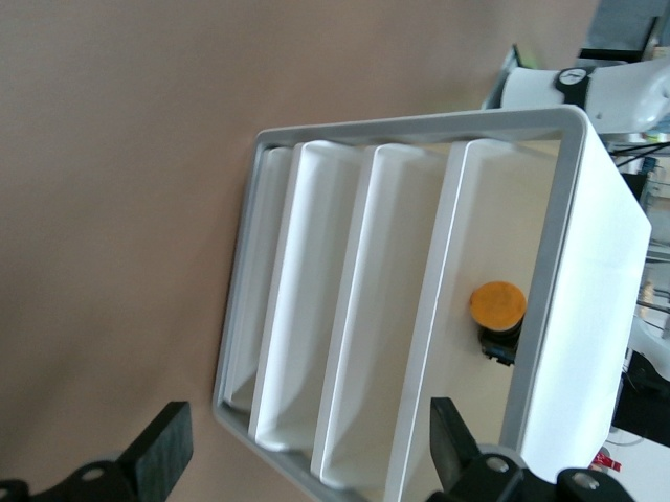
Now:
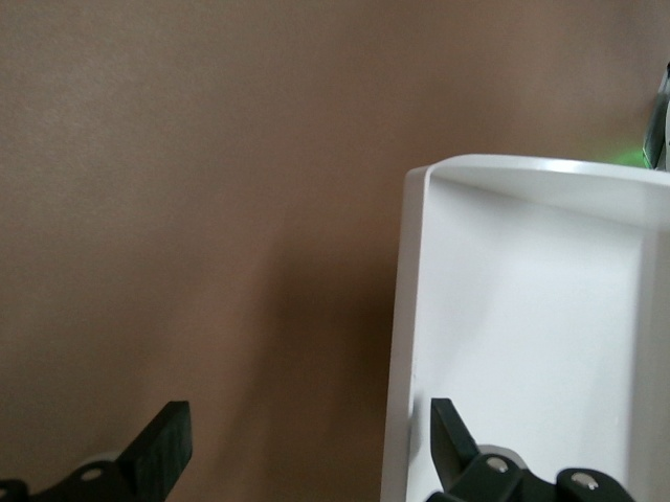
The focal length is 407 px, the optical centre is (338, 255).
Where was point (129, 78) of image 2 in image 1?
out of view
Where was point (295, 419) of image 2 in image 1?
[54, 311]
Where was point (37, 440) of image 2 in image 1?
out of view
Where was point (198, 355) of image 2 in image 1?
out of view
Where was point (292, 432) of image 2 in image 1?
[50, 322]
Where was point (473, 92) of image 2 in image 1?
[291, 22]
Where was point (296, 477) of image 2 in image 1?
[55, 366]
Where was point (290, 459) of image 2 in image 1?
[47, 348]
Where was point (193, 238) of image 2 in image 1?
out of view
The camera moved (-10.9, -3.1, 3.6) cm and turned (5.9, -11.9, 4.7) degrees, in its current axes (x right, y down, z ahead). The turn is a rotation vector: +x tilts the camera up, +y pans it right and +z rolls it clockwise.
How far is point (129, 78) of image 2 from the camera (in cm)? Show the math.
In image 1: out of view, so can't triangulate
Estimated depth ≈ 22.2 cm
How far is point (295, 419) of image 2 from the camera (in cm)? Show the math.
In image 1: (54, 311)
Lens distortion: small
Corrected for the turn = (54, 311) rotated by (-5.9, 11.9, -4.7) degrees = (167, 364)
Shift in x = 167 - 295 = -128 px
Pixels from centre = 167 - 338 = -171 px
Depth = (focal length × move right - pixels from centre × move ahead) / shift = (407 × (-10.9) - (-171) × 3.6) / (-128) = (-4436.3 - (-615.6)) / (-128) = -3820.7 / (-128) = 29.8 cm
